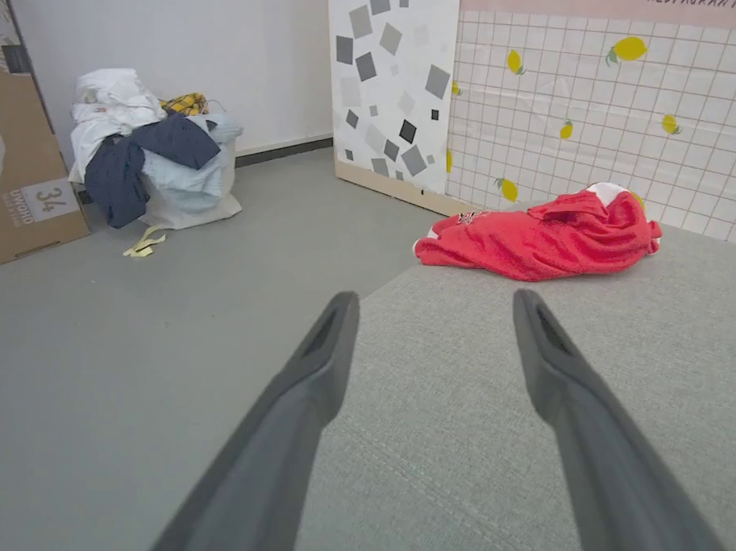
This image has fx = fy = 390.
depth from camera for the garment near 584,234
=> 38.8 centimetres
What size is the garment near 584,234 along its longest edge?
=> 21.4 centimetres
